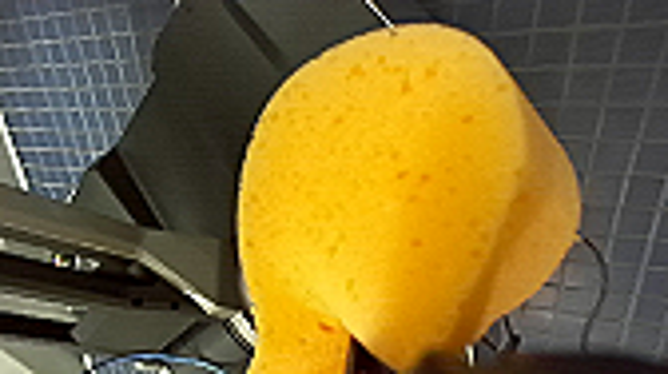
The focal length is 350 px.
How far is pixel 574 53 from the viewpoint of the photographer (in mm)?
485

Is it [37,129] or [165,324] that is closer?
[165,324]

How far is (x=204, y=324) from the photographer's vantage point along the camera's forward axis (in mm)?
326

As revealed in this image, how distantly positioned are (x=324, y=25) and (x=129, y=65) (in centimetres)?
62.8

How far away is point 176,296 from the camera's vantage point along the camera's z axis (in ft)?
0.99

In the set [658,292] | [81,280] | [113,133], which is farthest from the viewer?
[113,133]

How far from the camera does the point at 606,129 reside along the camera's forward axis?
1.663 feet

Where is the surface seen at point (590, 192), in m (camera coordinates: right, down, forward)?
(0.415, 0.005, 0.539)

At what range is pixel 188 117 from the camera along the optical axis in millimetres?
408

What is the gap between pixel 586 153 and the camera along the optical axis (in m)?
0.52

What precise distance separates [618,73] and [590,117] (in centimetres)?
6.4

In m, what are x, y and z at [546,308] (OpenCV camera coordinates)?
(0.395, 0.210, 0.614)

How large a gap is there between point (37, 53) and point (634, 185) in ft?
4.08

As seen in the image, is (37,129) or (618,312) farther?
(37,129)

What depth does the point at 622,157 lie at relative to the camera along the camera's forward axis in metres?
0.51

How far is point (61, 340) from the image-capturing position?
31.3cm

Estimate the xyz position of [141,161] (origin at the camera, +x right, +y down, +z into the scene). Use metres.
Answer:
(-0.271, -0.043, 0.513)

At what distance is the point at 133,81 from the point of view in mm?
767

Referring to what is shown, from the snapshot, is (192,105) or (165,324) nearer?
(165,324)

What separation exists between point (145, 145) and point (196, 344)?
0.30m

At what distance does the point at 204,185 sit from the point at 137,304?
0.18 meters

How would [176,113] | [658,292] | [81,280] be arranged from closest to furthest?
[81,280] → [176,113] → [658,292]

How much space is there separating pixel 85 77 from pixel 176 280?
752 millimetres
